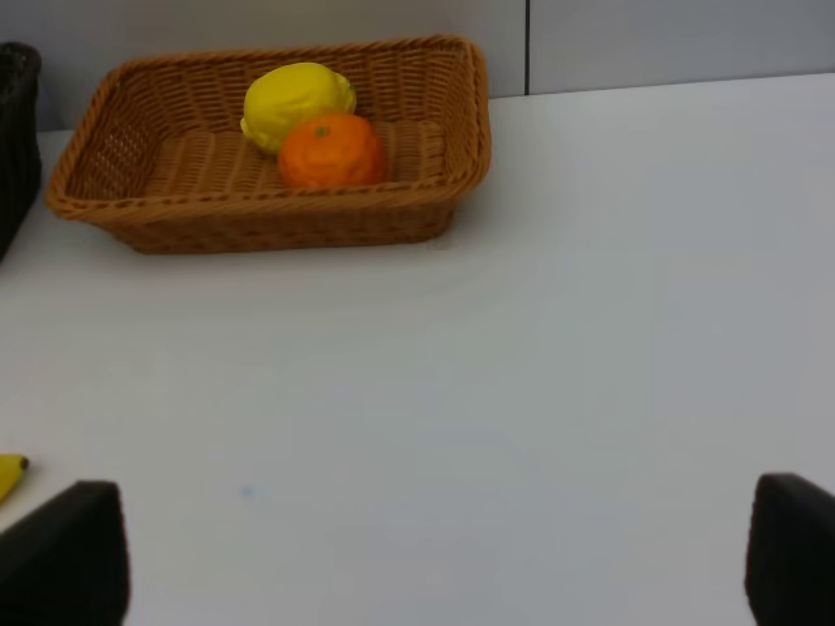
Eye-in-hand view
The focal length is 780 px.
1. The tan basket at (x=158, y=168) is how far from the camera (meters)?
0.634 m
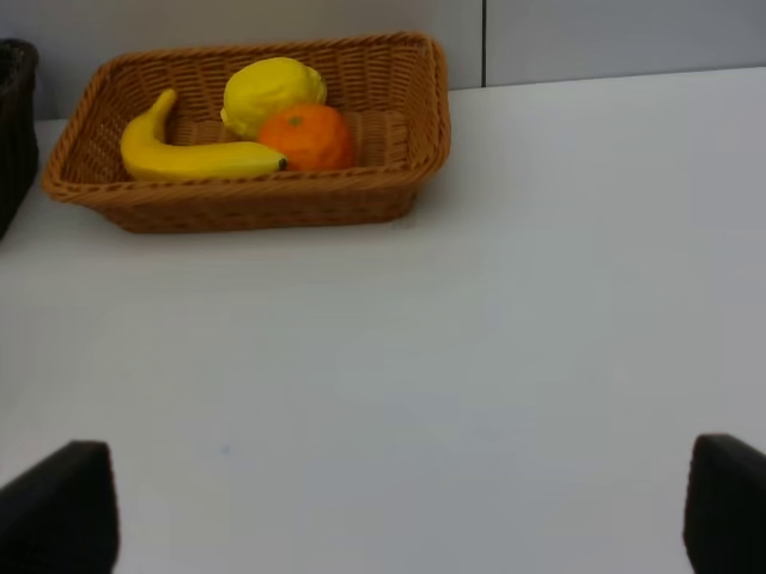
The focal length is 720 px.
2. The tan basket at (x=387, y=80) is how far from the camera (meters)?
0.633 m
